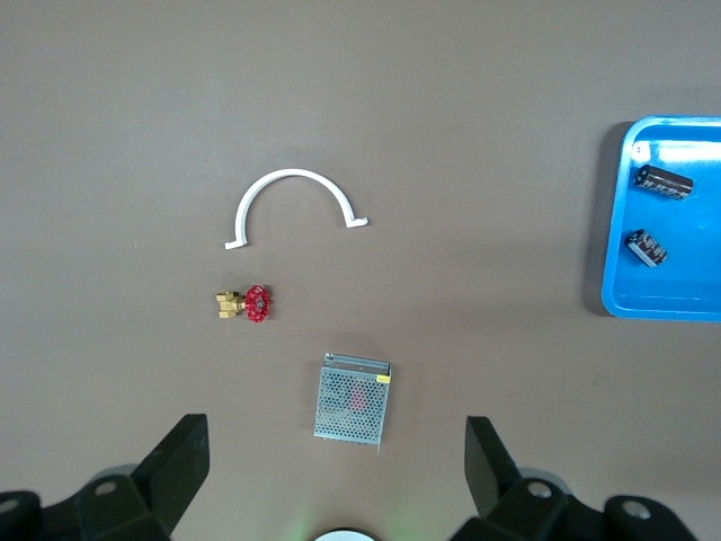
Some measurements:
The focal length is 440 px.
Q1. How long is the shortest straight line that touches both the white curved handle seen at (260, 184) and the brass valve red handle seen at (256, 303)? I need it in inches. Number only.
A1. 2

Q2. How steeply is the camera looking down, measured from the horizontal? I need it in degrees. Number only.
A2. 79

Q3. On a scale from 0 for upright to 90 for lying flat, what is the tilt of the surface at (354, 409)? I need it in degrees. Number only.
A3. 89

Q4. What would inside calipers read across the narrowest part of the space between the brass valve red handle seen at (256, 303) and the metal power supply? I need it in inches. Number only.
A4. 4

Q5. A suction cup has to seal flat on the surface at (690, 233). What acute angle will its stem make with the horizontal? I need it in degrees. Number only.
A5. 90

